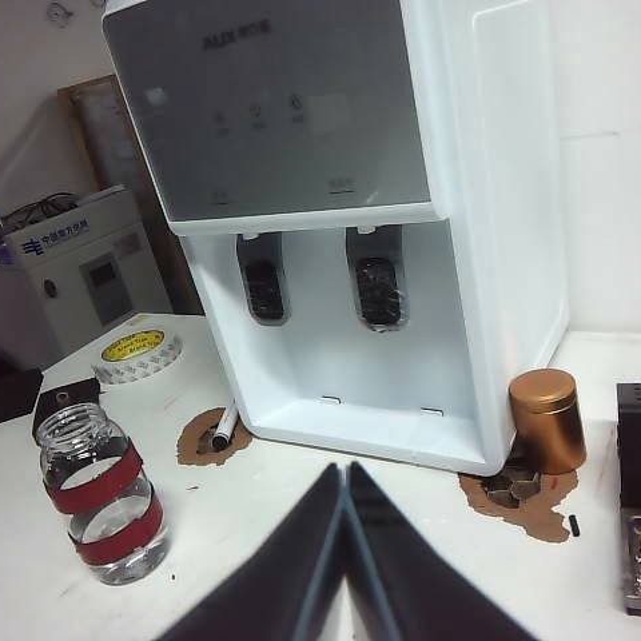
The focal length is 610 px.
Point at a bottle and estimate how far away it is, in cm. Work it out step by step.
Pixel: (100, 488)
Opposite edges: (60, 409), (144, 576)
Size in the image = √((144 - 60)² + (576 - 409)²) = 187 px
Actual size ≈ 13.8 cm
Distance = focal length × actual size / size in the image = 610 × 13.8 / 187 = 45.0 cm
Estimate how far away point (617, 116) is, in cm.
52.7
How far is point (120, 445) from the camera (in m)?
0.425
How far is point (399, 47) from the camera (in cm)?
33.7
